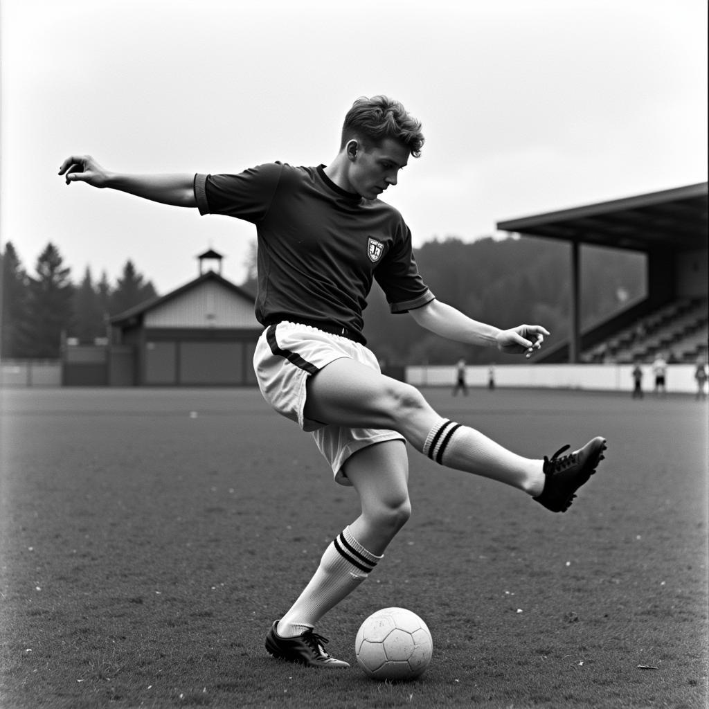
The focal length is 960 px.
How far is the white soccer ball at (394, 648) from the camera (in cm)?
383.6
